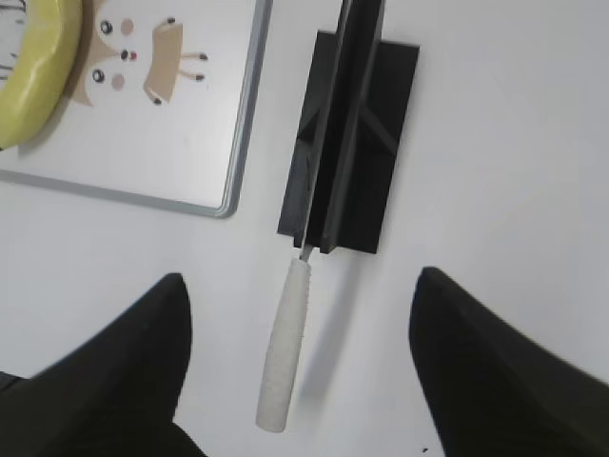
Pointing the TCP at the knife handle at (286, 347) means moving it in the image down.
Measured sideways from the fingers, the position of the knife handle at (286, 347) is 6 mm to the left.
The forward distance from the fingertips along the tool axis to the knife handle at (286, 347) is 69 mm.
